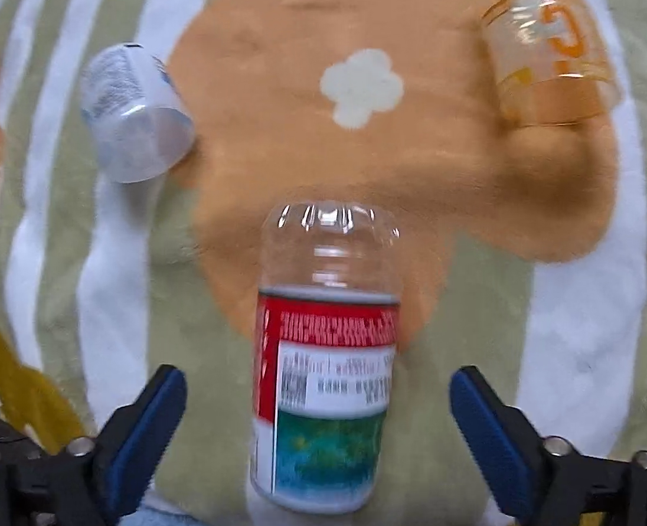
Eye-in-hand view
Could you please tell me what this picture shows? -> It shows a clear container with a red, white and green-blue label lying between two blue-padded gripper fingers on a striped, flowered cloth, with two more containers farther back.
Distance, the spot at (364,245) to the red-label cup near (324,359) in cm? -> 4.5
What distance separates the spot at (584,291) from the camera in cm? -> 14.2
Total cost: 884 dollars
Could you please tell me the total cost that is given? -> 884 dollars
Give me the depth of the red-label cup near (324,359). Use cm. -> 12.4
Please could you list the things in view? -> Three containers, a patterned cloth, two gripper fingers
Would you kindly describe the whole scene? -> A soft cloth with green and white stripes and a large orange-brown flower-like shape fills the view. A clear container with a colourful label lies near the front, with a whitish container at the upper left and a transparent orange-tinted one at the upper right. Two dark gripper fingers with blue pads reach in from the lower corners.
ok so the spot at (39,444) and the spot at (233,431), which one is further away from the camera in this shot -> spot at (39,444)
